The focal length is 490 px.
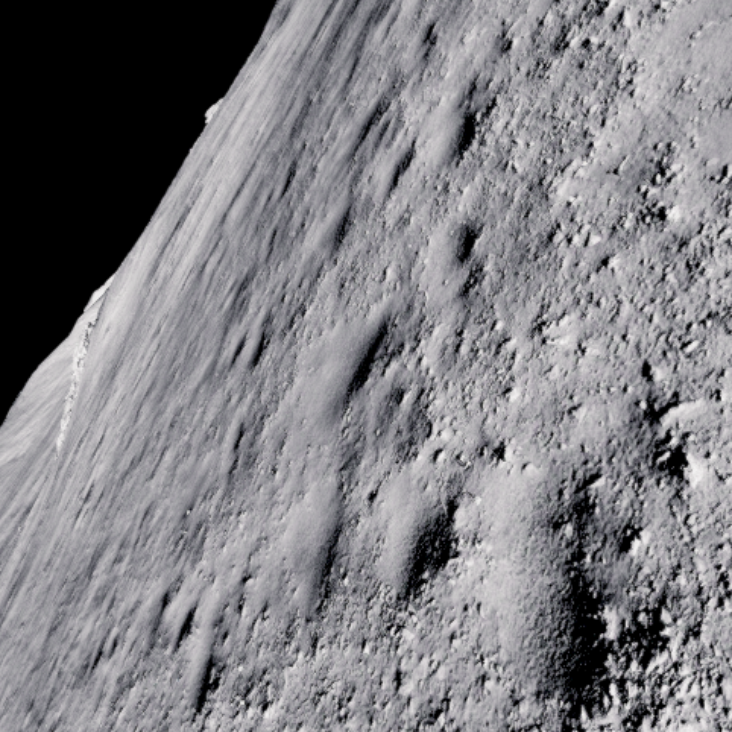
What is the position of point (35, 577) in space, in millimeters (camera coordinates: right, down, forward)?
(-13740, 8794, 19659)

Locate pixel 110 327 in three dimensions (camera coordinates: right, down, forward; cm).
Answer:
(-1680, -253, 3123)

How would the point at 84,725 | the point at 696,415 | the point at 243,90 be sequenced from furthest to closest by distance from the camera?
the point at 243,90, the point at 84,725, the point at 696,415

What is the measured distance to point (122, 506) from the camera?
11164 millimetres

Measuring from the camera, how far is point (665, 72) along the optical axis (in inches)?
116

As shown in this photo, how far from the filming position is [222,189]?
1782cm

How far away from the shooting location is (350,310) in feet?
17.0

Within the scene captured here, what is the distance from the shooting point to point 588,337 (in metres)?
2.68

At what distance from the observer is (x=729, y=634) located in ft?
5.78

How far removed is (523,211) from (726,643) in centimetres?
272

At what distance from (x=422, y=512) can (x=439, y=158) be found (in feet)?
11.3

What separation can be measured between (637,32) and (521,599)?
3579mm

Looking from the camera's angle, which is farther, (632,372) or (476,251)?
(476,251)

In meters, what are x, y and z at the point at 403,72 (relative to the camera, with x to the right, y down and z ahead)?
(0.49, -3.97, 6.60)

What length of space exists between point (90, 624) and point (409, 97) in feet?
36.1

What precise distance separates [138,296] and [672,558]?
29.4m

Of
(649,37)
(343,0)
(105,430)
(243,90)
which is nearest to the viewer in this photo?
(649,37)

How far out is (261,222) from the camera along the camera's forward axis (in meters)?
10.2

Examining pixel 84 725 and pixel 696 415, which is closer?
pixel 696 415

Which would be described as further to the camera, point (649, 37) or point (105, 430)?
point (105, 430)

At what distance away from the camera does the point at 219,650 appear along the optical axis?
187 inches

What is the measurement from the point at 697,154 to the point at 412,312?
2.18 m

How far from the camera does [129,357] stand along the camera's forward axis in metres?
21.4
